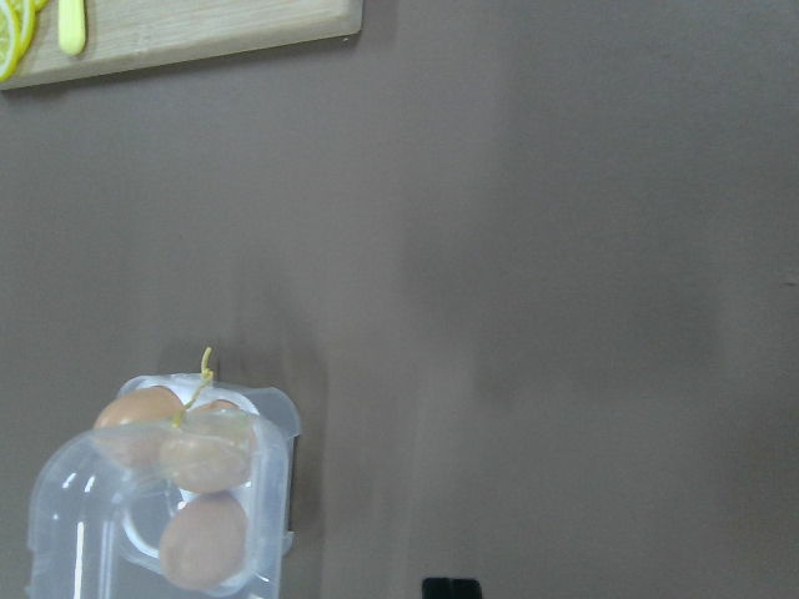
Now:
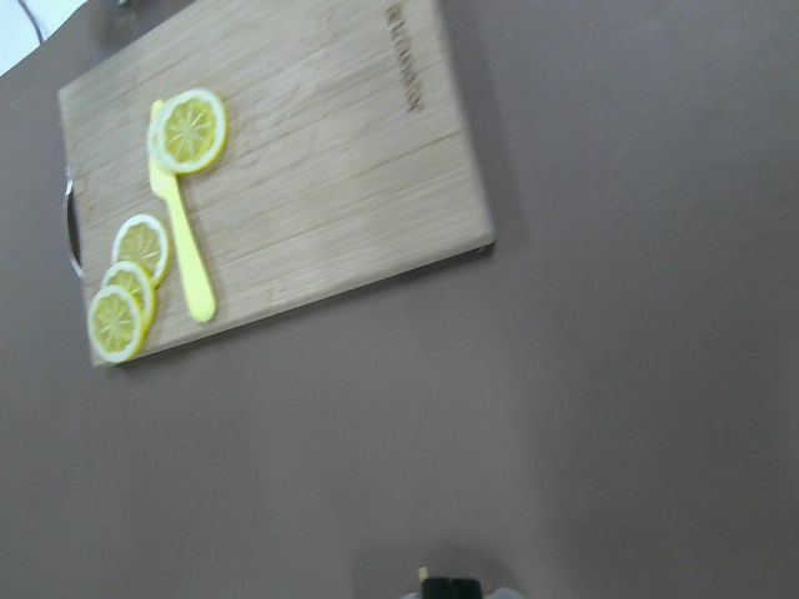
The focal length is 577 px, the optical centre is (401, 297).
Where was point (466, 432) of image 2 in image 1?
[280, 232]
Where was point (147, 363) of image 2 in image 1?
[27, 95]
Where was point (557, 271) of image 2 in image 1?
[410, 79]
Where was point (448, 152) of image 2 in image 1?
out of view
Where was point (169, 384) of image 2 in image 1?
[40, 122]
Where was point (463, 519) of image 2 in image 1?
[255, 317]
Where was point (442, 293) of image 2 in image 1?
[298, 80]
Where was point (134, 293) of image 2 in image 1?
[15, 11]
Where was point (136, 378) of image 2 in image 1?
[14, 109]
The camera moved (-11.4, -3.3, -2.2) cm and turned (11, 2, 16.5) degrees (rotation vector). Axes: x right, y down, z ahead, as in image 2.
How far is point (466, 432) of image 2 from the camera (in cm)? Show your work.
Same point in image 1: (280, 232)
Lens distortion: small
Without the rotation = (280, 232) rotated by (-11, -2, -16.5) degrees = (261, 382)
Shift in x = 261 - 466 = -205 px
Pixels from centre = 261 - 401 = -140 px
Depth = (focal length × move right - pixels from centre × move ahead) / shift = (577 × (-11.4) - (-140) × (-2.2)) / (-205) = (-6577.8 - 308) / (-205) = -6885.8 / (-205) = 33.6 cm
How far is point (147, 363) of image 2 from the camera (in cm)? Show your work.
Same point in image 1: (27, 95)
Lens distortion: small
Without the rotation = (27, 95) rotated by (-11, -2, -16.5) degrees = (-17, 323)
Shift in x = -17 - 147 = -164 px
Pixels from centre = -17 - 401 = -418 px
Depth = (focal length × move right - pixels from centre × move ahead) / shift = (577 × (-11.4) - (-418) × (-2.2)) / (-164) = (-6577.8 - 919.6) / (-164) = -7497.4 / (-164) = 45.7 cm
